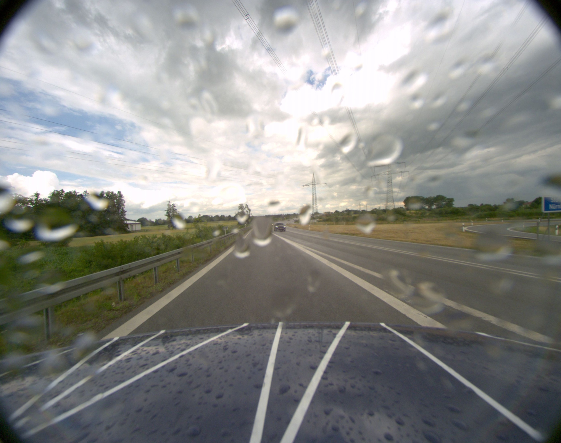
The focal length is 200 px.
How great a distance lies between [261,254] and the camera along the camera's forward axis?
33.1 ft

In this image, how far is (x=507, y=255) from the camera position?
348 inches

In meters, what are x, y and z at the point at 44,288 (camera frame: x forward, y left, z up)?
(6.83, 8.22, -2.24)

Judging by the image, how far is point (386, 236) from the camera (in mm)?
21530

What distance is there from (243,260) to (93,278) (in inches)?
209

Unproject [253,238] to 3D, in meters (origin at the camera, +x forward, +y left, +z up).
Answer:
(20.27, 2.85, -1.53)

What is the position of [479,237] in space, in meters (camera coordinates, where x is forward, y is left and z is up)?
(17.66, -17.70, -1.26)

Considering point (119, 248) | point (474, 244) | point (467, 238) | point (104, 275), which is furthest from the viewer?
point (467, 238)

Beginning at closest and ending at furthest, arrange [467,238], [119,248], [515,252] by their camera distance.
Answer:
[119,248] < [515,252] < [467,238]

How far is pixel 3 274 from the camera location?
6.49m

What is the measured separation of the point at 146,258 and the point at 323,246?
9739 mm

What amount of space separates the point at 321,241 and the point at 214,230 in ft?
40.6

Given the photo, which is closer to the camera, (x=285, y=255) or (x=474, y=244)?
(x=285, y=255)

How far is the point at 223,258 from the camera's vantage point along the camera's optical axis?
9.46 meters

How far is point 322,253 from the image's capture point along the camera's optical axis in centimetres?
973

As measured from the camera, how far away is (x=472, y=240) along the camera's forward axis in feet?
52.3

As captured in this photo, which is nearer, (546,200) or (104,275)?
(104,275)

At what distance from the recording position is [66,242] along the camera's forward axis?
4781 centimetres

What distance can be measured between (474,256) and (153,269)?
12575 millimetres

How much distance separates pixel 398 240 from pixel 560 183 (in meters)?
8.49

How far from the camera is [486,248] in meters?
11.5

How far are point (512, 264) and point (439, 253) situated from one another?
8.91 feet

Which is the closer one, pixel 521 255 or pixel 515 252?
pixel 521 255
